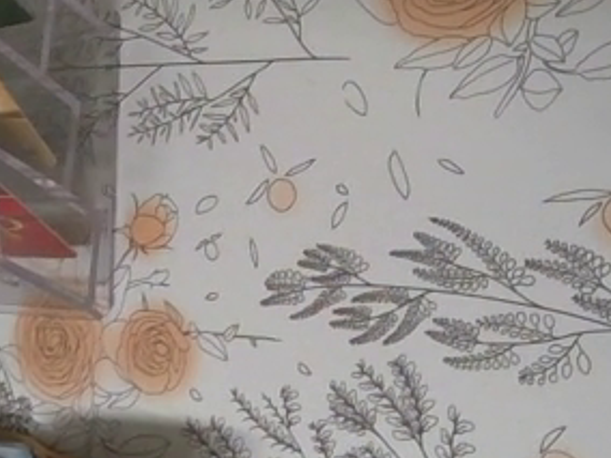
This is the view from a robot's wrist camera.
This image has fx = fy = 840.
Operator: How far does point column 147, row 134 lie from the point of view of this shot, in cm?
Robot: 26.3
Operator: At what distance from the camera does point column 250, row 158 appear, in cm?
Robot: 24.5
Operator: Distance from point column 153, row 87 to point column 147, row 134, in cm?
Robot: 1.5
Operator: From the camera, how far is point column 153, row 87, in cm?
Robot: 26.3
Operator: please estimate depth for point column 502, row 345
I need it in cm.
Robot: 21.0
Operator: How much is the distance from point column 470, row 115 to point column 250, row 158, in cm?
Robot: 6.4
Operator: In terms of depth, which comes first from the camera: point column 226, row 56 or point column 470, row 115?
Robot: point column 470, row 115
